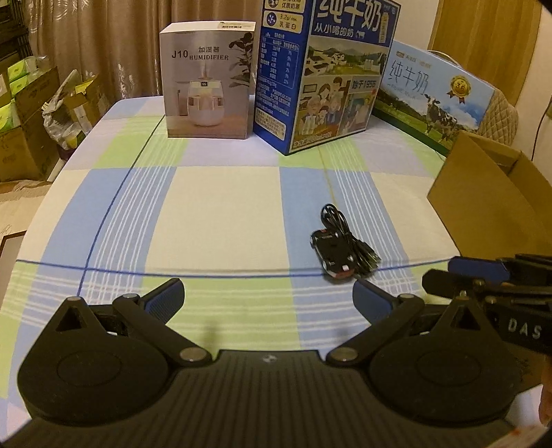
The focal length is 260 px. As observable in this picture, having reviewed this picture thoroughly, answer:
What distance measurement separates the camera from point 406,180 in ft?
1.244

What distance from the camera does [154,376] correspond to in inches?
1.89

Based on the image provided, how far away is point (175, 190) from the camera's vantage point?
12.19 inches

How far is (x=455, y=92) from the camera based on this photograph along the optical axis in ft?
1.232

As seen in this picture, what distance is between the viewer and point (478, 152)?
237mm

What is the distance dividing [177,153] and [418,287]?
0.369 meters

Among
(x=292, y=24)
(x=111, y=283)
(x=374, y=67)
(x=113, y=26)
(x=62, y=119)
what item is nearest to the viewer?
(x=111, y=283)

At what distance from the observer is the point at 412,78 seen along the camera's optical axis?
43.1 centimetres

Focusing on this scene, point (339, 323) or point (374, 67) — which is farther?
point (374, 67)

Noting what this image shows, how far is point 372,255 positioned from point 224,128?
28.8 cm

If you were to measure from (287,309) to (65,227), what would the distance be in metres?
0.281

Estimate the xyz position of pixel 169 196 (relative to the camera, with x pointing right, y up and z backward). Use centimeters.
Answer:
(-12.4, 2.8, -30.1)

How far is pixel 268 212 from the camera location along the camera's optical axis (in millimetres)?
300

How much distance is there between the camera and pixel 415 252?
0.279 metres

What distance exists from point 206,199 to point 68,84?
0.935 meters

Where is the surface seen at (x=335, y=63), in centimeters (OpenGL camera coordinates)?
(9.2, 21.7, -30.6)

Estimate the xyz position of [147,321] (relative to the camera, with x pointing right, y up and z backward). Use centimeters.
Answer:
(-4.0, -3.4, -7.3)

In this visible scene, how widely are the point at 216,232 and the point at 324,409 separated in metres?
0.241

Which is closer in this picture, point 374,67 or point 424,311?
point 424,311

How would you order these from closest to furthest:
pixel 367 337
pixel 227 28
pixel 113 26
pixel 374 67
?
pixel 367 337, pixel 227 28, pixel 374 67, pixel 113 26

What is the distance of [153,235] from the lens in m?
0.260

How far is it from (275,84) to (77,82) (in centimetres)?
92.9

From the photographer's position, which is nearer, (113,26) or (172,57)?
(172,57)
